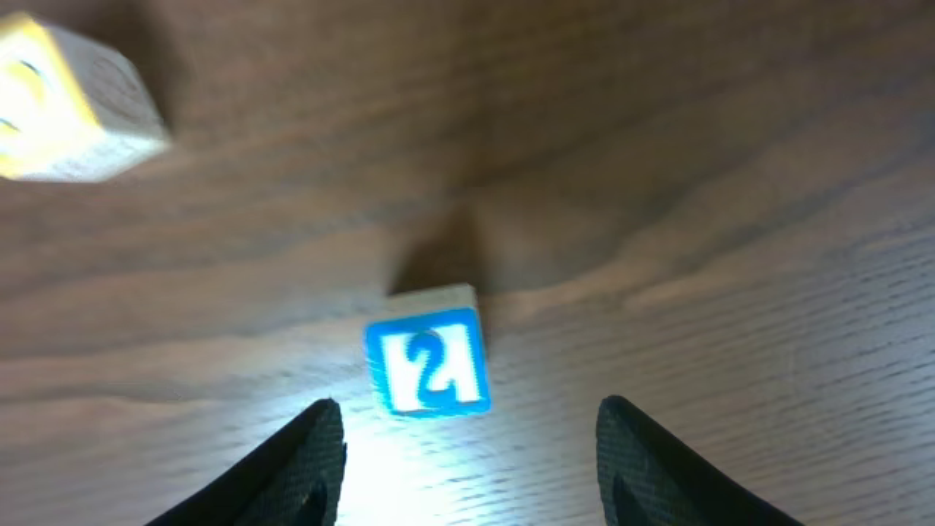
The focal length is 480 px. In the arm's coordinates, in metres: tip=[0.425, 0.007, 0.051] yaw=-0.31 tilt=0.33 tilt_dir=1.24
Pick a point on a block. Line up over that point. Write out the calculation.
Block: at (424, 342)
Going straight down, the gripper lands at: (462, 382)
Error right in the picture ≈ -0.010 m
Error up in the picture ≈ 0.011 m
Picture right, in the arm's axes = (cos(yaw), sin(yaw)) = (cos(-0.31), sin(-0.31)) = (0.952, -0.305)
Picture up, in the arm's axes = (-sin(yaw), cos(yaw)) = (0.305, 0.952)
Move = error right * picture right + error up * picture up = -0.010 * (0.952, -0.305) + 0.011 * (0.305, 0.952) = (-0.006, 0.014) m
Goal = tip + move = (0.425, 0.007) + (-0.006, 0.014) = (0.419, 0.021) m
Length of the move = sqrt((-0.006)^2 + 0.014^2) = 0.015 m
Lined up already (within 0.02 m)? 0.015 < 0.02, so yes
